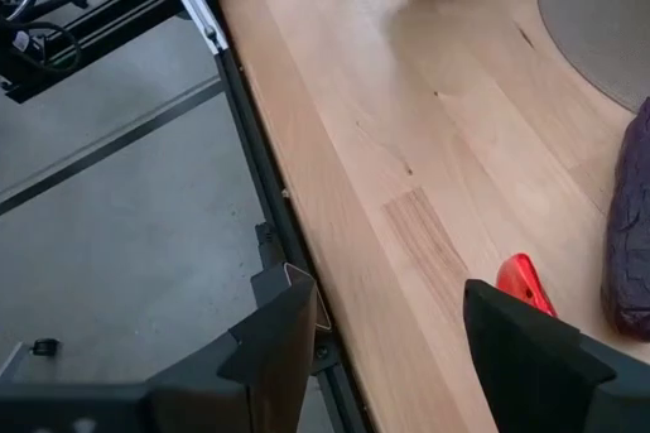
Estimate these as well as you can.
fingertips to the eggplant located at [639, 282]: 181 mm
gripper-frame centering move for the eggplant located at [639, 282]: right by 142 mm, down by 49 mm
